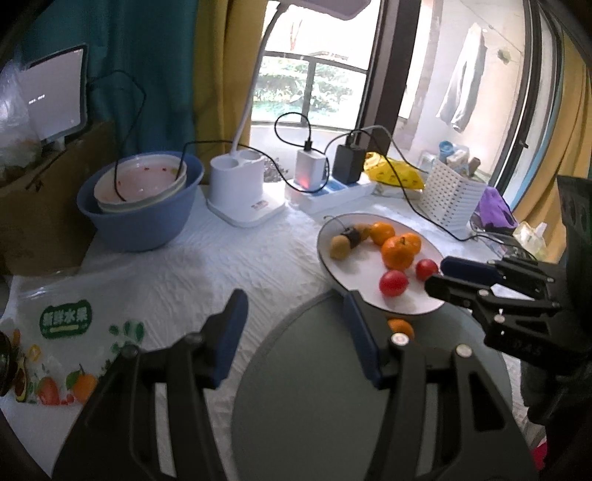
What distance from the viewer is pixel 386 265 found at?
258 millimetres

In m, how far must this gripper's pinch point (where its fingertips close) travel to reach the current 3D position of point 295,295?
0.102

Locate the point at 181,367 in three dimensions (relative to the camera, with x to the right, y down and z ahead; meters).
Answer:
(-0.037, 0.043, 0.060)

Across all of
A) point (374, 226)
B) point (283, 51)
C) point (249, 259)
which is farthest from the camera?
point (283, 51)

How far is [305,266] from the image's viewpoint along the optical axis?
0.263m

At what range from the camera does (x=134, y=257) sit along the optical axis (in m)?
0.221

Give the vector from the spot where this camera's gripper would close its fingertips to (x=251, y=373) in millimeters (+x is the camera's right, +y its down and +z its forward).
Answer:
(-35, 74, 27)

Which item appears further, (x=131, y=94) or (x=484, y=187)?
(x=484, y=187)

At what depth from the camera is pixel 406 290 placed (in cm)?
22.1

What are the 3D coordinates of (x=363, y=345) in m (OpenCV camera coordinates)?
(0.028, 0.043, 0.082)

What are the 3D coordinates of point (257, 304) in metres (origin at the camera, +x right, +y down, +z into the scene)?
(-0.036, 0.064, 0.214)

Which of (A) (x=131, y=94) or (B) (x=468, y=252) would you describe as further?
(B) (x=468, y=252)

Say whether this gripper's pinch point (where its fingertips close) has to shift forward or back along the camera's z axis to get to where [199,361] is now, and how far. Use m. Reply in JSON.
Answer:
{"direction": "back", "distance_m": 0.062}

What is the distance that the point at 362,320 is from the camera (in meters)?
0.089

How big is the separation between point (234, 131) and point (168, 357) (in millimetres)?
320

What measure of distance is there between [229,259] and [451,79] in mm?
1902

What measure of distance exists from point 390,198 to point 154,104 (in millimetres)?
463

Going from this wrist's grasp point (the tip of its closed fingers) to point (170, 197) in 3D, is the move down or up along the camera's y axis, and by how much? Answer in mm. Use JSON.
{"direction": "up", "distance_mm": 75}

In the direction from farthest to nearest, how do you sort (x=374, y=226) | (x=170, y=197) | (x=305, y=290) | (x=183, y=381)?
1. (x=374, y=226)
2. (x=305, y=290)
3. (x=170, y=197)
4. (x=183, y=381)

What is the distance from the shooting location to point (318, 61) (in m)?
1.428

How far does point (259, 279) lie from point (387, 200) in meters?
0.315

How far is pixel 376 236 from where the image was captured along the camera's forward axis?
29.4 cm

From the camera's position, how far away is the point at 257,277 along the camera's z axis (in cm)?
24.0

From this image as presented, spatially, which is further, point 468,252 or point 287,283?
point 468,252

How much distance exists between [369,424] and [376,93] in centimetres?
54.2

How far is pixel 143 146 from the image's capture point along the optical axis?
0.295 metres

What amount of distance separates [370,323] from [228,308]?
63mm
